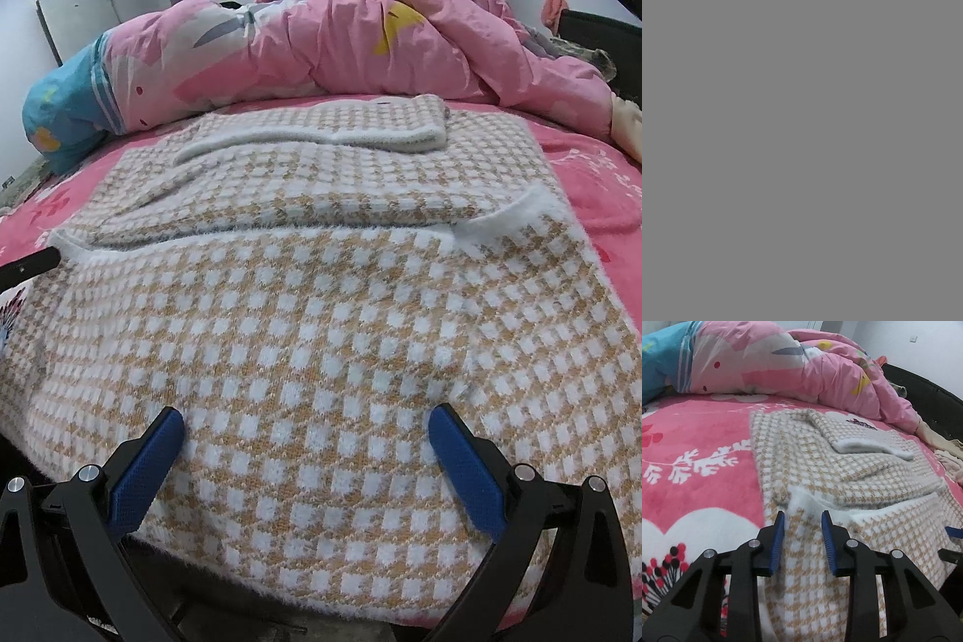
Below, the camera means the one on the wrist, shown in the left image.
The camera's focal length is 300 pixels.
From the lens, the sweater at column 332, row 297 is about 0.128 m away.
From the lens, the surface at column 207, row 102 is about 0.444 m away.
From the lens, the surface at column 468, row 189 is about 0.146 m away.
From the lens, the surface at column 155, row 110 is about 0.441 m away.
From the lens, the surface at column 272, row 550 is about 0.085 m away.
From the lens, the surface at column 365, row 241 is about 0.134 m away.
